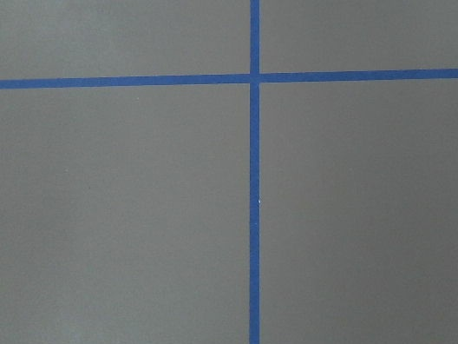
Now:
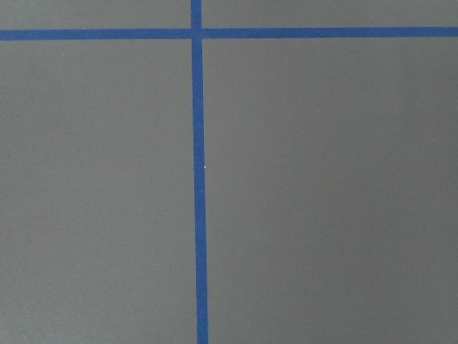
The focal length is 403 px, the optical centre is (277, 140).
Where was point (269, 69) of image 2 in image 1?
[320, 110]
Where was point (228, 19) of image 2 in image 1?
[283, 65]
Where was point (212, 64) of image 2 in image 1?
[267, 106]
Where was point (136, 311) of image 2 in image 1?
[195, 334]
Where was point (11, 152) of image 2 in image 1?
[92, 184]
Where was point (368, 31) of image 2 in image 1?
[416, 74]
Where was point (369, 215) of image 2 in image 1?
[417, 253]
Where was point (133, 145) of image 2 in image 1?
[196, 180]
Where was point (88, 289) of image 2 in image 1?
[153, 311]
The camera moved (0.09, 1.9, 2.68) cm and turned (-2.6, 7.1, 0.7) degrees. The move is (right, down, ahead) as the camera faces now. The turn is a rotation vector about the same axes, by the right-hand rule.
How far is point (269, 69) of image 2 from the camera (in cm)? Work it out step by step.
Match in image 1: (320, 110)
Lens distortion: small
With the camera's turn undone = (320, 110) rotated by (2.6, -7.1, -0.7) degrees = (269, 92)
Parallax in y = 92 − 69 = 23 px
Pixels from centre = 92 − 140 = -48 px
Depth = (focal length × move down − pixels from centre × move ahead) ÷ parallax = (403 × 1.9 − (-48) × 2.68) ÷ 23 = (765.7 − (-128.64)) ÷ 23 = 894.34 ÷ 23 = 38.9 cm
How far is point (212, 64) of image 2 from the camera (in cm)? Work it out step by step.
Match in image 1: (267, 106)
Lens distortion: small
With the camera's turn undone = (267, 106) rotated by (2.6, -7.1, -0.7) degrees = (216, 87)
Parallax in y = 87 − 64 = 23 px
Pixels from centre = 87 − 140 = -53 px
Depth = (focal length × move down − pixels from centre × move ahead) ÷ parallax = (403 × 1.9 − (-53) × 2.68) ÷ 23 = (765.7 − (-142.04)) ÷ 23 = 907.74 ÷ 23 = 39.5 cm
